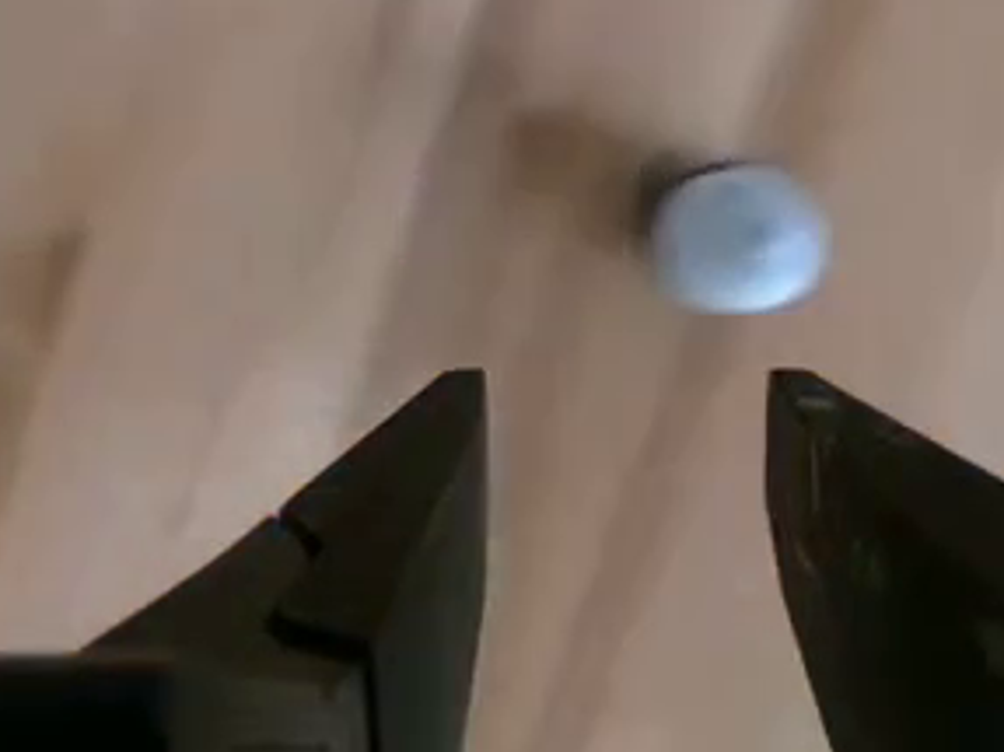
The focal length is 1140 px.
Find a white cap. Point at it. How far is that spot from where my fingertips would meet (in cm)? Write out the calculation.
Where the fingertips would meet: at (634, 413), depth ≈ 10.9 cm
White cap: at (739, 229), depth ≈ 14.1 cm
Ahead = object depth - fingertip depth = 14.1 - 10.9 = 3.2 cm
Right of the fingertips ≈ 1.6 cm
Down from the fingertips ≈ -1.7 cm
Total distance = sqrt(ahead^2 + right^2 + down^2) = sqrt(3.2^2 + 1.6^2 + (-1.7)^2) = 4.0 cm
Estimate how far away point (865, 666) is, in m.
0.080
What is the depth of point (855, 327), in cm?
17.9
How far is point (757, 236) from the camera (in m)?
0.141
